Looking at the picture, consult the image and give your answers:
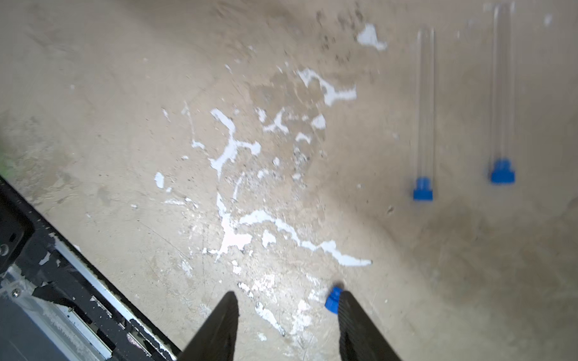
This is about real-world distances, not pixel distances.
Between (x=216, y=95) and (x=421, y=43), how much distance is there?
22.2cm

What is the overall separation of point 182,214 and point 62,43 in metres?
0.26

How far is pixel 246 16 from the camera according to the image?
243mm

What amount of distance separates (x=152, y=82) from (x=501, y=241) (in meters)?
0.40

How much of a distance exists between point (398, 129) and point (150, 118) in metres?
0.28

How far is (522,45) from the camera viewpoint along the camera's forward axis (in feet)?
0.69

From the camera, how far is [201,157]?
0.24m

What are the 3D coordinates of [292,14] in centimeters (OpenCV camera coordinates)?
(0.4, -17.1, 23.7)

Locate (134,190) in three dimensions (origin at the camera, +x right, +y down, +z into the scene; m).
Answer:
(-0.181, 0.011, 0.249)

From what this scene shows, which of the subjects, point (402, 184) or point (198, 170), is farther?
point (198, 170)

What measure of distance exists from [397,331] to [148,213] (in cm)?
29.0

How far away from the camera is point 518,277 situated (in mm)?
200

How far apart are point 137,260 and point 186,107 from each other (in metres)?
0.17

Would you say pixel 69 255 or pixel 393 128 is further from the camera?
pixel 69 255

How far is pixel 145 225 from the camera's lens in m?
0.25

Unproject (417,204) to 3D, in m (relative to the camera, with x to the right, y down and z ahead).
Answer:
(0.127, 0.022, 0.213)

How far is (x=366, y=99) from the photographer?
0.734ft

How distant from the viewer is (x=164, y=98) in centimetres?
25.0

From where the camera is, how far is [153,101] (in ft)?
0.82

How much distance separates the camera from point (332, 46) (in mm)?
231

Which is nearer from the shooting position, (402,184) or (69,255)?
(402,184)
